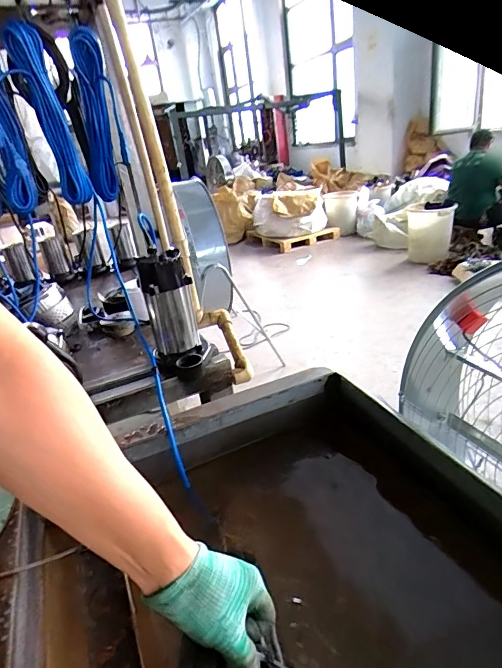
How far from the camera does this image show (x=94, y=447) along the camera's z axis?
0.354 m

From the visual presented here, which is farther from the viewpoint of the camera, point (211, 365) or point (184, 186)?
point (184, 186)

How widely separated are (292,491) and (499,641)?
31.9 cm

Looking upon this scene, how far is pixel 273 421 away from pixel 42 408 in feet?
1.594

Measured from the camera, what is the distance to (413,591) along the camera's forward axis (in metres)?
0.562

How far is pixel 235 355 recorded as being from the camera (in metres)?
1.099

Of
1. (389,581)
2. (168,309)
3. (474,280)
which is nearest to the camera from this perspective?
(389,581)

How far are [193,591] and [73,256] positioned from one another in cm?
144.4

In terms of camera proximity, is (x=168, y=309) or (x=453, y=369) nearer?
(x=168, y=309)

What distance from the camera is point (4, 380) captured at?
0.330m

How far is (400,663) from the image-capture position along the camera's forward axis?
51.2cm

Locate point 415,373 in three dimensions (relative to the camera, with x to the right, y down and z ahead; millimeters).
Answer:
(369, 89, 925)

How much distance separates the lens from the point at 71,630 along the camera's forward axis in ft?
1.805

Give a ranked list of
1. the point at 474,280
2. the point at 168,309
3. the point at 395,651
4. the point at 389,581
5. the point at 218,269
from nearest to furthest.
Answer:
1. the point at 395,651
2. the point at 389,581
3. the point at 474,280
4. the point at 168,309
5. the point at 218,269

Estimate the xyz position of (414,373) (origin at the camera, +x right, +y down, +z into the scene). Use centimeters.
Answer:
(37.0, 9.0, 93.1)

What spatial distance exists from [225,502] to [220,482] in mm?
34

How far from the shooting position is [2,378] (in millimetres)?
330

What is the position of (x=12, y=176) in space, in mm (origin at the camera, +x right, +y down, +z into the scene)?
(-501, -332, 866)

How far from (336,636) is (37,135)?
3.788 ft

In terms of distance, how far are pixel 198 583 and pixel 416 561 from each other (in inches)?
14.73

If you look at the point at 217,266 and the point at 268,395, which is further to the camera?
the point at 217,266

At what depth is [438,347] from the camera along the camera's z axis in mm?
841

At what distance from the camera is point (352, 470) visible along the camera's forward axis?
0.703 metres
